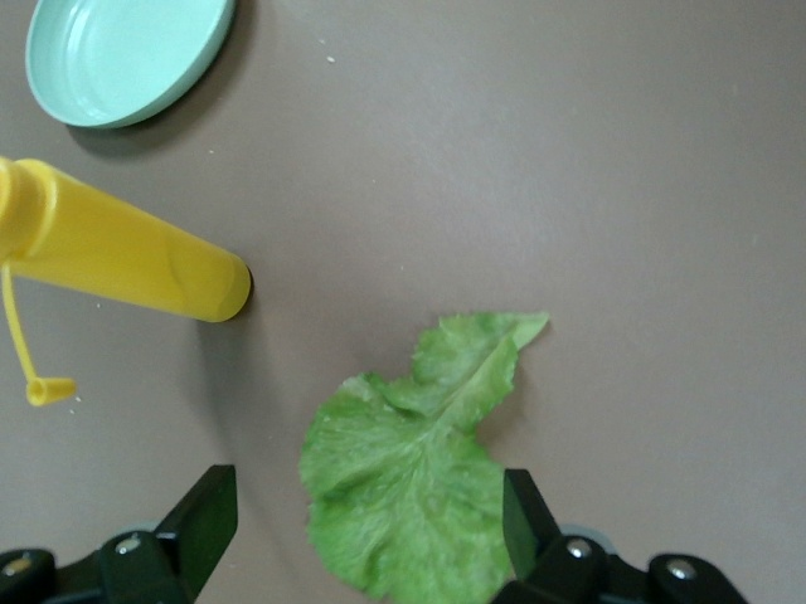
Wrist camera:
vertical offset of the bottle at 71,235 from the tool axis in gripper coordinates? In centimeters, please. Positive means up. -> 8.3
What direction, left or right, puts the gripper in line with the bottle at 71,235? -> left
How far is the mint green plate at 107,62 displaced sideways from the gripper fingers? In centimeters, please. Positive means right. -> -23.4
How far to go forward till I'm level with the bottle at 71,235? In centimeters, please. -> 4.1
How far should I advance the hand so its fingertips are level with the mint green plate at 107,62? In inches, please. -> 10.5
